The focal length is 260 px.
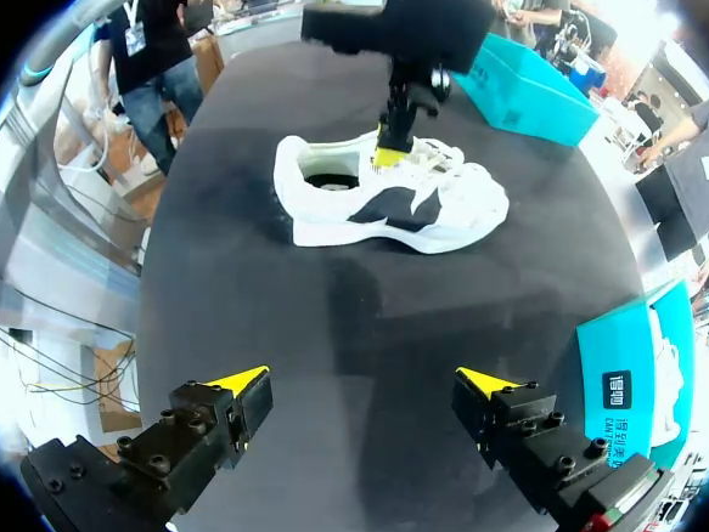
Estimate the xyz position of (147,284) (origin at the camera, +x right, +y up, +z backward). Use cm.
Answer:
(-31.1, -2.3, -29.2)

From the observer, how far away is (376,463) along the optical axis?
0.714 ft

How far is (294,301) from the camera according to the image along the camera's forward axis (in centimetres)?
28.6

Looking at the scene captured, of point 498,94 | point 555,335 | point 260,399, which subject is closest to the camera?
point 260,399

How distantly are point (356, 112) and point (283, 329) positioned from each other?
0.395 meters

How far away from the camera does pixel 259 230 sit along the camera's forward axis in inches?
12.66

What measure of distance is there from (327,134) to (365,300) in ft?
0.947

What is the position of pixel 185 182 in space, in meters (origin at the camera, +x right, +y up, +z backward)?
(-0.295, 0.149, -0.360)

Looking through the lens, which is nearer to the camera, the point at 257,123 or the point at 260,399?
the point at 260,399

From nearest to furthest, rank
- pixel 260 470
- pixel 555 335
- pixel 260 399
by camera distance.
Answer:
pixel 260 399
pixel 260 470
pixel 555 335

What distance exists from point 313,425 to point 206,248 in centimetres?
26.6

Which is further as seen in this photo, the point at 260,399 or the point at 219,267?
the point at 219,267

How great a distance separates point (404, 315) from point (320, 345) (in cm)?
10.0

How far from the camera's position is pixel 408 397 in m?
0.246

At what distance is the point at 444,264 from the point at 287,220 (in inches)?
8.22

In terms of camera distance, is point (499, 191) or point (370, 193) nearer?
point (370, 193)

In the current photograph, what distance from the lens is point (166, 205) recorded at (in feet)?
1.126

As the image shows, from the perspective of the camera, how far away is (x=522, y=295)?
289 millimetres

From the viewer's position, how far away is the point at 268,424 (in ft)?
0.763

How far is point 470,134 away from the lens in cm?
40.4

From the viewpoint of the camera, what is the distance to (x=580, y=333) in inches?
10.12

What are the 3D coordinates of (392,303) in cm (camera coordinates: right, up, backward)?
(4.3, -4.2, -28.6)

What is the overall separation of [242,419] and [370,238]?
26.6 centimetres
